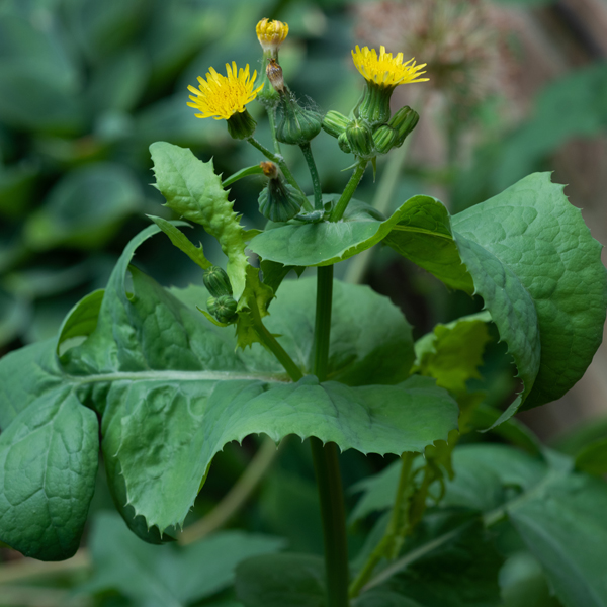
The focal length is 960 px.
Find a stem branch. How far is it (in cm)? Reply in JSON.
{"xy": [314, 176], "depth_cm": 25.3}
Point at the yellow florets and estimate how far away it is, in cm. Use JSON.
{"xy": [386, 67], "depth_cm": 24.2}
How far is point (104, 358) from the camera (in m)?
0.288
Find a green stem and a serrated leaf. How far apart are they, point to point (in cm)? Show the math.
Green stem: at (332, 521), depth ≈ 28.1 cm
Serrated leaf: at (200, 202), depth ≈ 25.5 cm
Offset in the image plane ≈ 9.7 cm
Depth offset = 28.1 − 25.5 = 2.6 cm
Straight-line distance = √(offset in the image plane² + depth offset²) = √(9.7² + 2.6²) = 10.0 cm
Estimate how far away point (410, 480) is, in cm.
30.8
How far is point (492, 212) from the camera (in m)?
0.251
